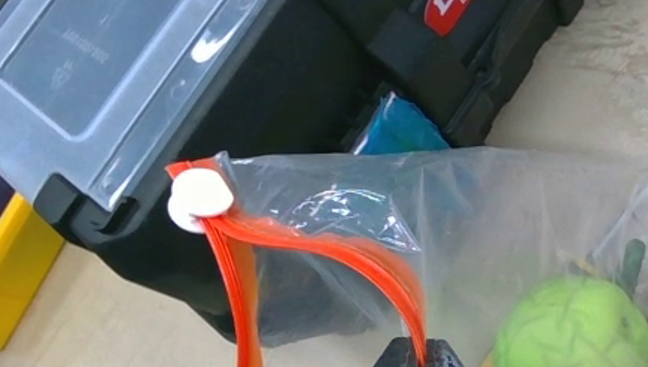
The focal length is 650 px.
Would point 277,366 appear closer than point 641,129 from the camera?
No

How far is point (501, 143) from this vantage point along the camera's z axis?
40.6 cm

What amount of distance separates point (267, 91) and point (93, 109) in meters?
0.071

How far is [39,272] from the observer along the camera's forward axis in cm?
56.1

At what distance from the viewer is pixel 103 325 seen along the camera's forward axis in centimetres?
52.1

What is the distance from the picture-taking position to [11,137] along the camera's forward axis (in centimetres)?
29.0

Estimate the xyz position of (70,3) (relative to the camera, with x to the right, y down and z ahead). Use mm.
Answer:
(-110, -79, 307)

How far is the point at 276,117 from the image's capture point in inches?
10.37

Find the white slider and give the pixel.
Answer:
(194, 197)

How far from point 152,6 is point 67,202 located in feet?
0.282

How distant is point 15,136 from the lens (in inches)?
11.40

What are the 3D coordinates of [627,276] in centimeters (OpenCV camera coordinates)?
(15.4, 4.7, 30.8)

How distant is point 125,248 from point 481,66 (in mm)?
177

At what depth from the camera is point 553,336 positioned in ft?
0.871

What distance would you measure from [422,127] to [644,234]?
146 mm

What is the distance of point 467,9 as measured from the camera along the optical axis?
300 mm

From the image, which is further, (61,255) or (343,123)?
(61,255)

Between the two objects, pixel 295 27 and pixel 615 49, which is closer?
pixel 295 27
